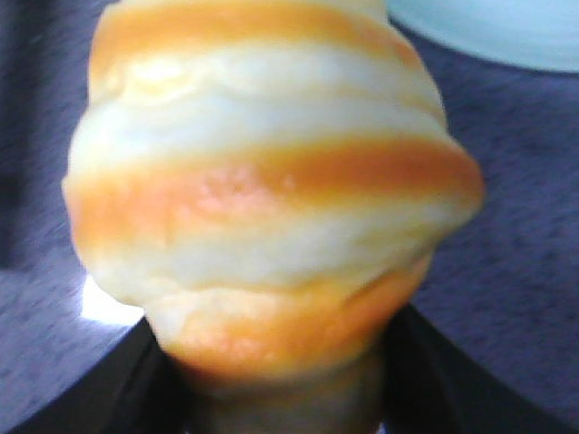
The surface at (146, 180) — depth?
8.1 cm.

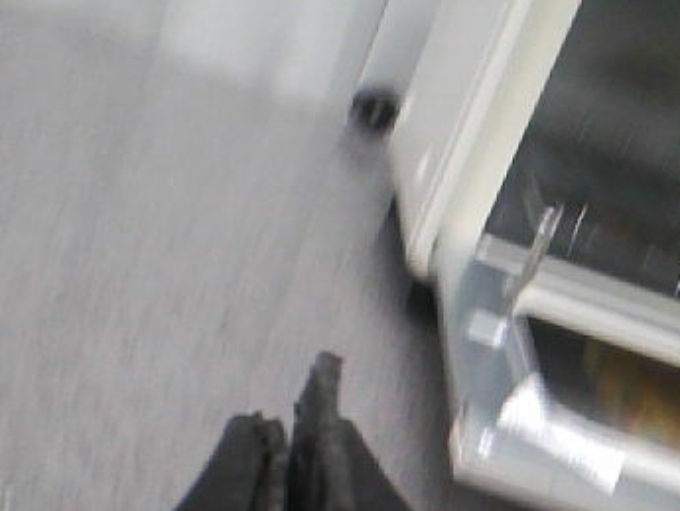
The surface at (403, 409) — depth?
35.7 cm.

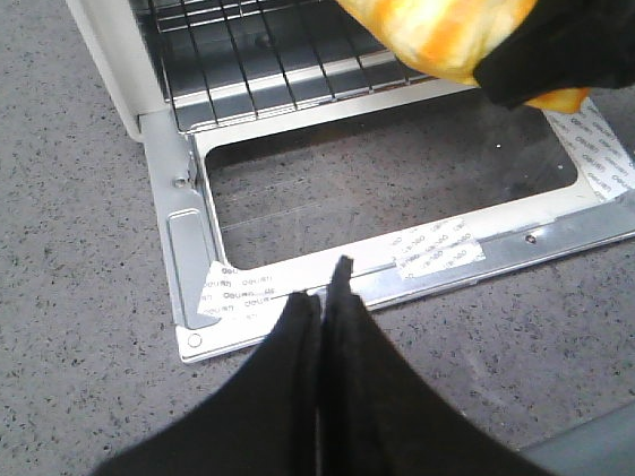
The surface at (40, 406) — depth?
31.0 cm.

